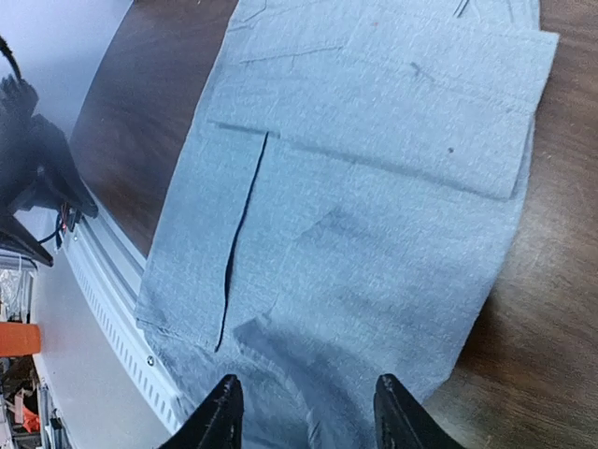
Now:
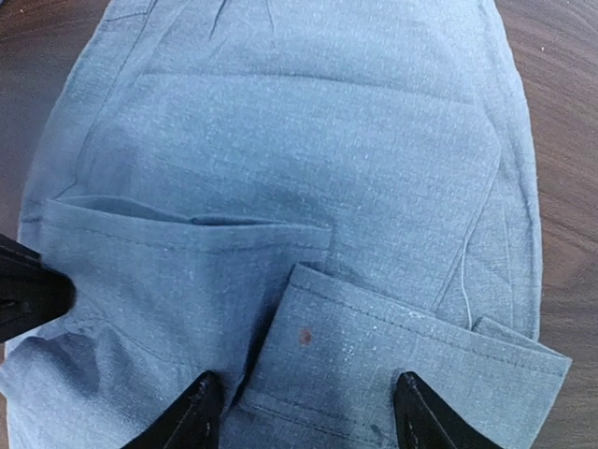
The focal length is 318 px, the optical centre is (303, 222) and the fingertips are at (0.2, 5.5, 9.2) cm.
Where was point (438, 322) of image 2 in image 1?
[454, 17]
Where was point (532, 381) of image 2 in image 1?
[526, 46]
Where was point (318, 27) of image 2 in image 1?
out of view
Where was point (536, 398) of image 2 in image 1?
[533, 58]
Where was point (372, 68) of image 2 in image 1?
out of view
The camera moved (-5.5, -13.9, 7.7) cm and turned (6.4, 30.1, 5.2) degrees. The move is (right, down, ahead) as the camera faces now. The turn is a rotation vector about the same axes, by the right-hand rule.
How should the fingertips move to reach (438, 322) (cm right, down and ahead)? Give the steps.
In image 1: (454, 17)
Lens distortion: too large to triangulate
Depth by eye ≈ 9.9 cm
Right of the camera ≈ 4.7 cm
Down from the camera ≈ 3.4 cm
Offset = (right, down, depth) − fingertips = (4.7, 3.4, 9.9) − (0.2, 5.5, 9.2) = (4.5, -2.1, 0.7) cm
Is that point where the fingertips would close? maybe
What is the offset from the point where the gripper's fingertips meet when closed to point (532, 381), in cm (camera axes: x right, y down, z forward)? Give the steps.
In image 1: (526, 46)
Lens distortion: too large to triangulate
Depth by eye ≈ 8.7 cm
Right of the camera ≈ 8.6 cm
Down from the camera ≈ 5.9 cm
Offset = (right, down, depth) − fingertips = (8.6, 5.9, 8.7) − (0.2, 5.5, 9.2) = (8.4, 0.4, -0.5) cm
Is that point where the fingertips would close? no
